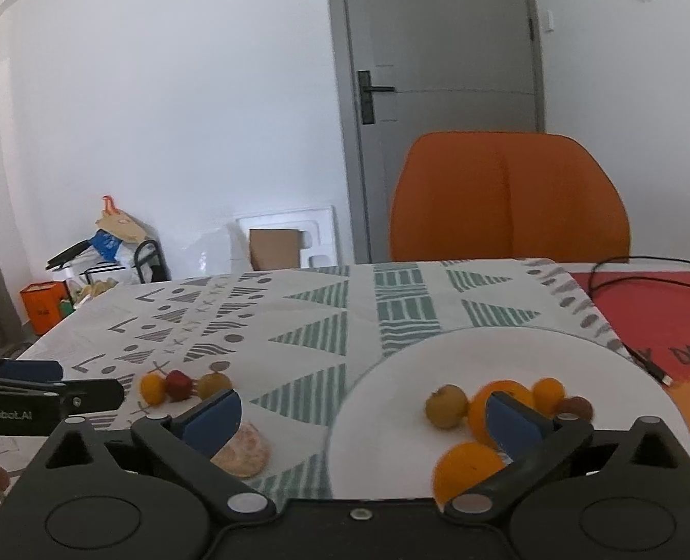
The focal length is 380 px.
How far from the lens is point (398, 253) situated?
25.28 inches

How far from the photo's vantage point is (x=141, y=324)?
1.351 feet

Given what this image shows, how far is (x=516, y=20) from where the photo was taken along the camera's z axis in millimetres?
1245

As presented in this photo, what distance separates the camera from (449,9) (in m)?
1.269

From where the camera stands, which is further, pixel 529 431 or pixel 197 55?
pixel 197 55

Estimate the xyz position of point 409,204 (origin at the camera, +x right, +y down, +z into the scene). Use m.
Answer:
(0.110, -0.130, 0.645)

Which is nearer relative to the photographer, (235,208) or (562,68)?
(562,68)

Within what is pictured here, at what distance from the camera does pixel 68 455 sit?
0.210 ft

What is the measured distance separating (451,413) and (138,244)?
1.825m

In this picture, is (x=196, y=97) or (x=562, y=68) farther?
(x=196, y=97)

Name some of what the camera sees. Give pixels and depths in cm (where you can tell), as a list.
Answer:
- black cable [660, 263]
- brown fruit [447, 406]: 21.4 cm
- white plate [504, 352]: 24.7 cm

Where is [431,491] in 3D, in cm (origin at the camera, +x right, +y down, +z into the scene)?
(4.5, 11.2, 17.8)

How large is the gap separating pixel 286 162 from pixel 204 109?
0.473m

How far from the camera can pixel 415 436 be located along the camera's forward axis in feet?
0.692

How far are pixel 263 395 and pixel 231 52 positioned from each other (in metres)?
1.658

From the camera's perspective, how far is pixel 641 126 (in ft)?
2.444

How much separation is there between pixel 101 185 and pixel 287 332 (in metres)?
1.945

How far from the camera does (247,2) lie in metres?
1.334
